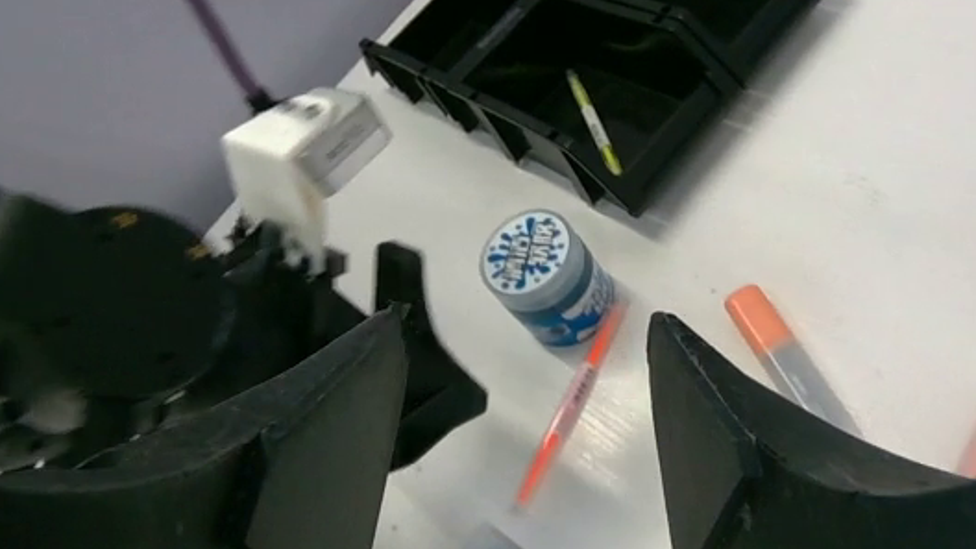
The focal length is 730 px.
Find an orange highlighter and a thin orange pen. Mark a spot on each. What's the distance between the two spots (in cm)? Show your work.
Orange highlighter: at (751, 311), depth ≈ 42.0 cm
Thin orange pen: at (583, 381), depth ≈ 45.9 cm
Difference in the image plane ≈ 10.7 cm
Depth difference = 45.9 − 42.0 = 3.9 cm
Straight-line distance = √(difference in the image plane² + depth difference²) = √(10.7² + 3.9²) = 11.4 cm
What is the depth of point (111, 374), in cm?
19.2
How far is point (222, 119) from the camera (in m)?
0.743
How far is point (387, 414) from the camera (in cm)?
13.5
